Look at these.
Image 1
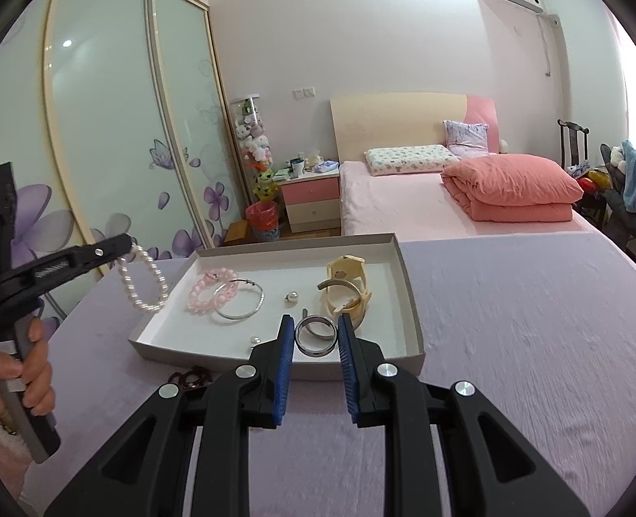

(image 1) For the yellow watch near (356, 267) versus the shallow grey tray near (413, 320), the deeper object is the yellow watch.
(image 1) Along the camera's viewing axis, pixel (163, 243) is 119cm out.
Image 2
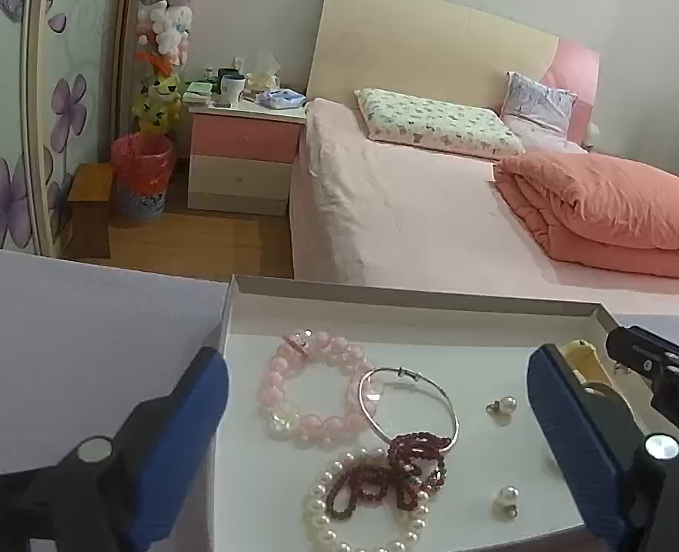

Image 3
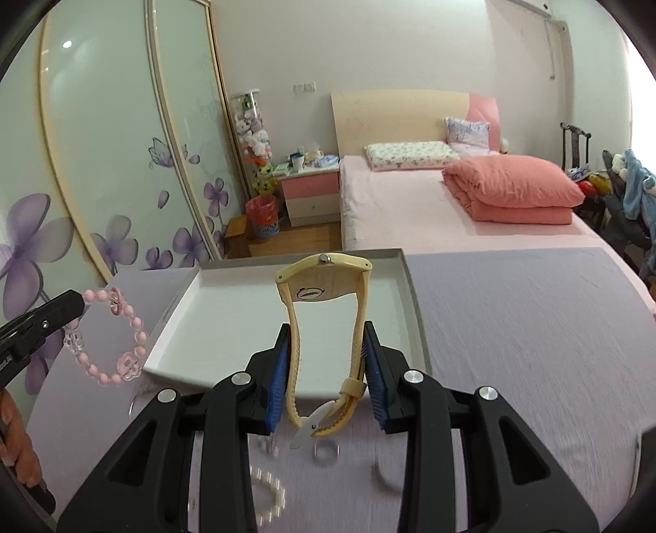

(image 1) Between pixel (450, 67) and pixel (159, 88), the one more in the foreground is pixel (159, 88).
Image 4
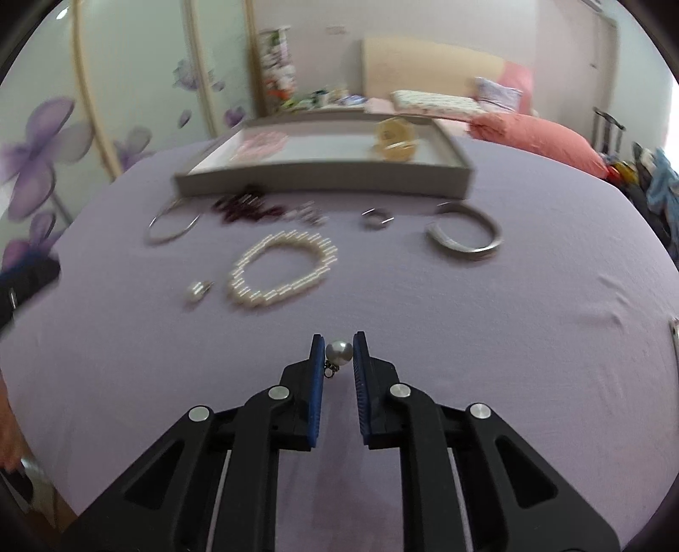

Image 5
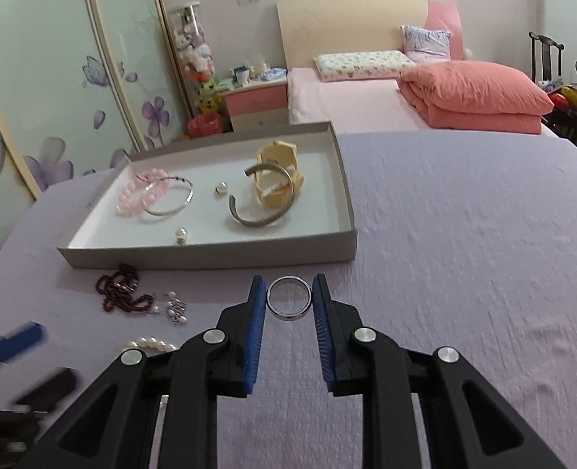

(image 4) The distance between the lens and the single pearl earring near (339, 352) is 12cm.
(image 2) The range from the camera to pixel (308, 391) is 30cm.
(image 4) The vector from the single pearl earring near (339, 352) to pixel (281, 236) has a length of 11cm.
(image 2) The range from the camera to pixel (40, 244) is 135cm.
